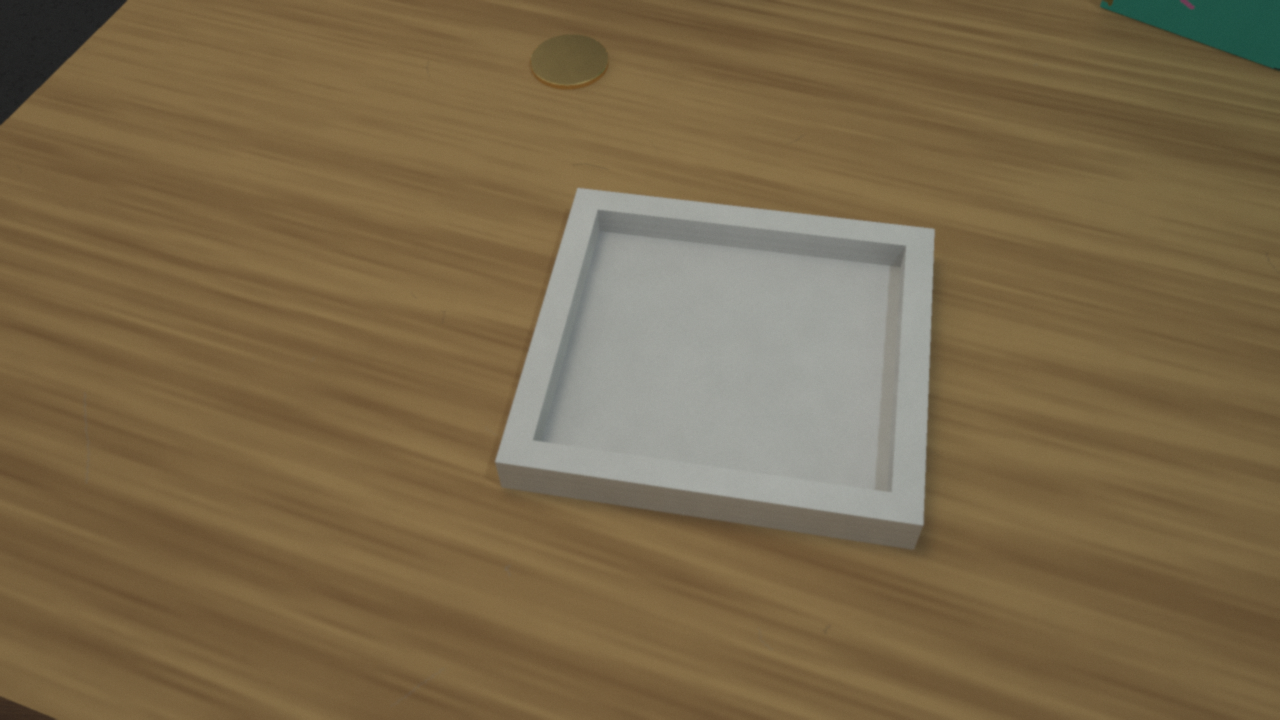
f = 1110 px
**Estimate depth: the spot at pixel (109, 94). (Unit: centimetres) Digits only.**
33.4

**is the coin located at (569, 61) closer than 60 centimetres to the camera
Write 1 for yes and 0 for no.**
1

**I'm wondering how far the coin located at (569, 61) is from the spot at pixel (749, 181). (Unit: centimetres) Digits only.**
7.2

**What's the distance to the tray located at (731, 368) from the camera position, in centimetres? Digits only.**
26.5

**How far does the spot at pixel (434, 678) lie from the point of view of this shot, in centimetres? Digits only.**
22.5

